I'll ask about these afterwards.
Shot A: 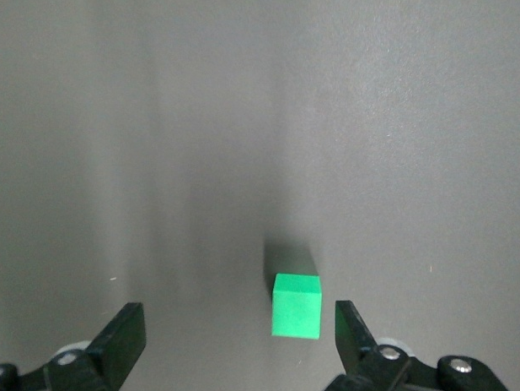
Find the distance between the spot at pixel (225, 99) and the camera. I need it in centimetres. 25.6 cm
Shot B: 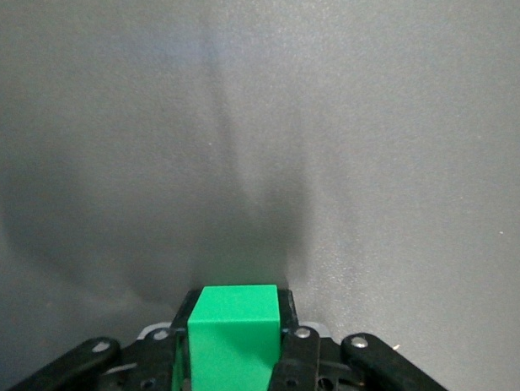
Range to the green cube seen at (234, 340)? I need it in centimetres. 12.0 cm
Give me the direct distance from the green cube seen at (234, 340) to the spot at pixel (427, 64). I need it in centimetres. 14.5 cm
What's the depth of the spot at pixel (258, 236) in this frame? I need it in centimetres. 15.8 cm
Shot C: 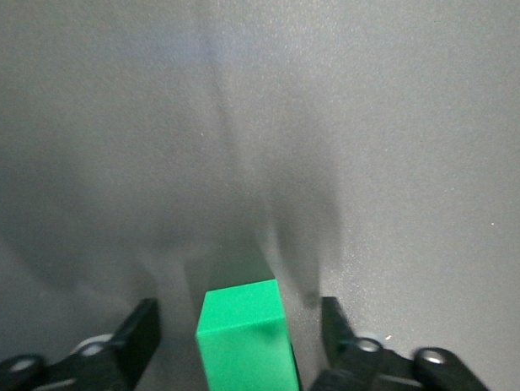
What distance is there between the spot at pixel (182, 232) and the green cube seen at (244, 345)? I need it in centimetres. 6.1 cm
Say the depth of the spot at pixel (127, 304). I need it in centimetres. 16.3 cm
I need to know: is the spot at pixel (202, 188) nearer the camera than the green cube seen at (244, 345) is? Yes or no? No
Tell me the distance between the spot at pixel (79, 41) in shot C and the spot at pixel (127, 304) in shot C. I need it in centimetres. 12.4 cm
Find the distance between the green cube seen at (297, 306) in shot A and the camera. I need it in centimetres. 23.8 cm
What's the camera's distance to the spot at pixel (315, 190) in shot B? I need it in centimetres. 15.6 cm
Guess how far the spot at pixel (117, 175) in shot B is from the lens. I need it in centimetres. 15.0 cm
